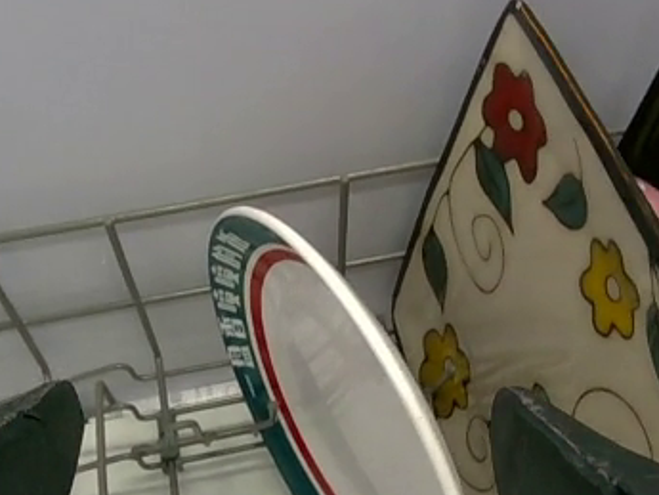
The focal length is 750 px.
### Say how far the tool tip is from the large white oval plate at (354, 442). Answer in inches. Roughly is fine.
8 inches

